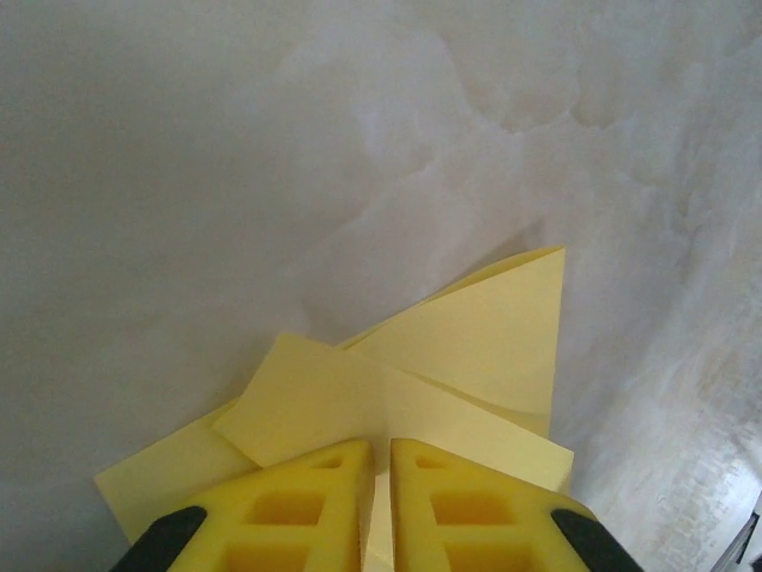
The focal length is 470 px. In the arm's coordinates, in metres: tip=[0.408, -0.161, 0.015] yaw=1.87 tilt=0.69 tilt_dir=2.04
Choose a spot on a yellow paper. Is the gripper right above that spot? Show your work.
Yellow paper: at (144, 487)
Spot straight below the gripper: (375, 459)
Gap right in the picture ~ -0.041 m
Gap up in the picture ~ 0.015 m, ignoring height (the point only appears below the landing spot because of the viewpoint)
Picture right, in the arm's axes = (cos(yaw), sin(yaw)) = (cos(1.87), sin(1.87)) = (-0.295, 0.956)
Picture up, in the arm's axes = (-sin(yaw), cos(yaw)) = (-0.956, -0.295)
Move = gap right * picture right + gap up * picture up = -0.041 * (-0.295, 0.956) + 0.015 * (-0.956, -0.295) = (-0.002, -0.044) m
Goal = tip + move = (0.408, -0.161) + (-0.002, -0.044) = (0.406, -0.205) m
Length of the move = sqrt((-0.002)**2 + (-0.044)**2) = 0.044 m
Lined up (within 0.02 m)? 0.044 >= 0.02, so no
